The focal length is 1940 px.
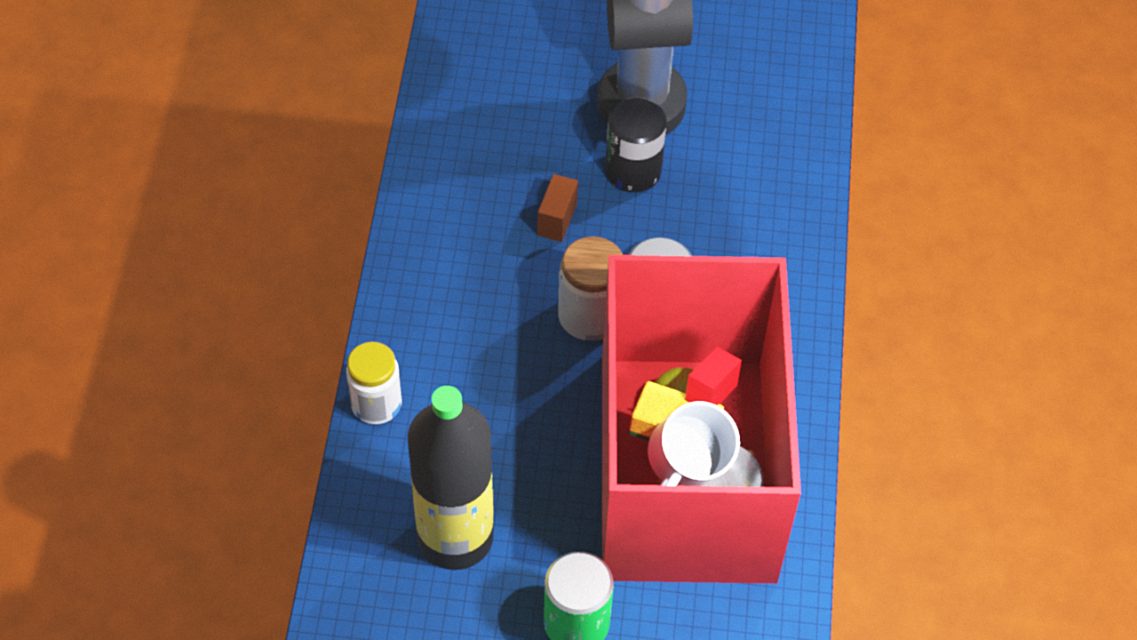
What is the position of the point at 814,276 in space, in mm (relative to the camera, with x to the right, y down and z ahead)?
(310, -55, 2454)

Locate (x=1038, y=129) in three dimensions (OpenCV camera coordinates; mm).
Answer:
(866, -351, 3581)

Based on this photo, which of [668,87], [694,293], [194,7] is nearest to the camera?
[694,293]

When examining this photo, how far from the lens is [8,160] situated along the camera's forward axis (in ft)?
11.464

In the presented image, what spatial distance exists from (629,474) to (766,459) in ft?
0.533

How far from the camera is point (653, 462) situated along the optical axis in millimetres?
2133

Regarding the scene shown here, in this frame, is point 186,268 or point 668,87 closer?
point 668,87

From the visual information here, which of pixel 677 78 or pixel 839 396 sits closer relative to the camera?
pixel 839 396

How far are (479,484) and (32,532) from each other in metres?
1.279

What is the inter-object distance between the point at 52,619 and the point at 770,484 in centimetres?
131.7

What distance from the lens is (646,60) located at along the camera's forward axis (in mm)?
2466

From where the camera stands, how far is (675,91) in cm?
256.7

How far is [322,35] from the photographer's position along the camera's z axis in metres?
3.669

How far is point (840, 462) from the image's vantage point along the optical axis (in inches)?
125.73

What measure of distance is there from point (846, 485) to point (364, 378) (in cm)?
117.3

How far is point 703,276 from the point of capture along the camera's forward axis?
221.9cm

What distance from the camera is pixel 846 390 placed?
3269 mm
